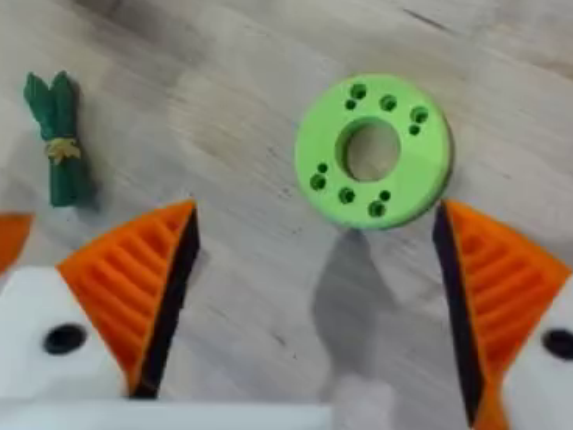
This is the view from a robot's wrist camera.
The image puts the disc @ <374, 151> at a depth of 338 millimetres.
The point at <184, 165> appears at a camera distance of 384 millimetres.
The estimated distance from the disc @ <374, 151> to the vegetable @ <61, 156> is 215 millimetres.
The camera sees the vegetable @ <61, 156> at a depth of 394 millimetres.
